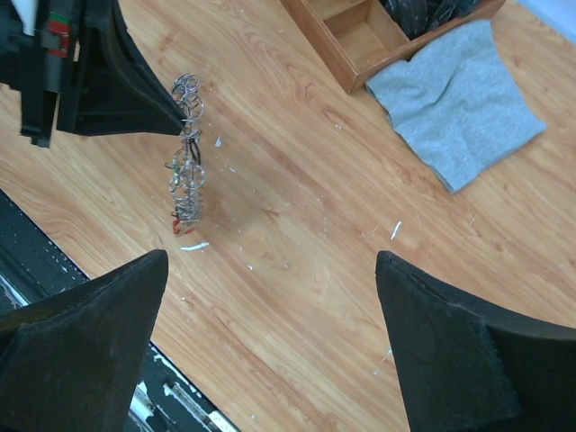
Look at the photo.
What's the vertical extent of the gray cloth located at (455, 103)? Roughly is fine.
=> 4 cm
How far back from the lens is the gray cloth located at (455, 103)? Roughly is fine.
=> 46 cm
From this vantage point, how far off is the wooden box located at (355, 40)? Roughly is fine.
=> 50 cm
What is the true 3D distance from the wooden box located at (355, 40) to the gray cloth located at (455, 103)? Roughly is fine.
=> 17 cm
